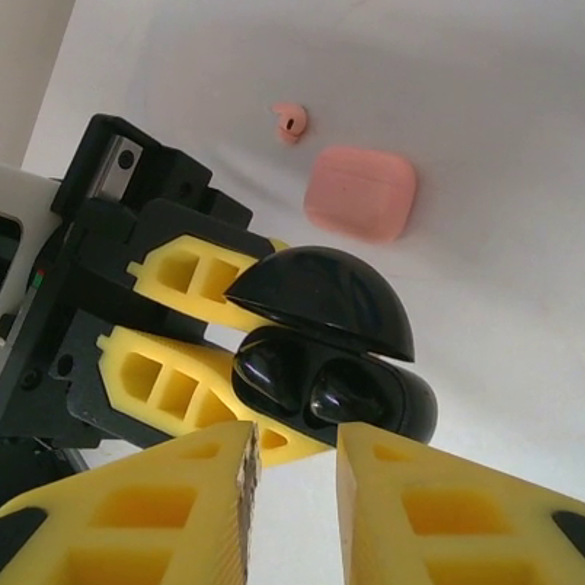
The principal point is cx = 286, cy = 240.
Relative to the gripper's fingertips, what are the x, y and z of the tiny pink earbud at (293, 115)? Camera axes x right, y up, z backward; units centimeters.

(0.2, 10.5, -22.9)

